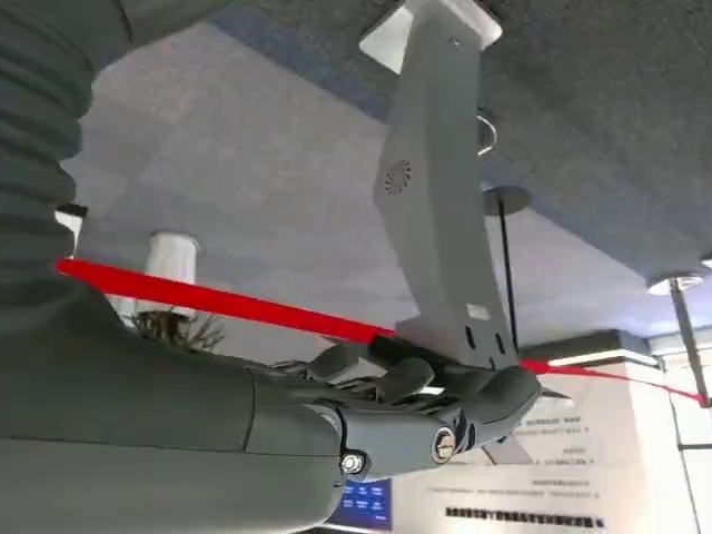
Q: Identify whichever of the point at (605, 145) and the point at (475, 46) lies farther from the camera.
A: The point at (605, 145).
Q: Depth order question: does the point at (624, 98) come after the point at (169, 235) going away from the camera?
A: No.
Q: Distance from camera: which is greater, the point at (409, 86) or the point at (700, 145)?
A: The point at (700, 145).
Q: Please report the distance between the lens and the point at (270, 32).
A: 1.39 m.
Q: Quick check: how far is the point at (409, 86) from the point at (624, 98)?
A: 0.90 m.
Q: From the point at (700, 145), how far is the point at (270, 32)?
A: 1.70 m.
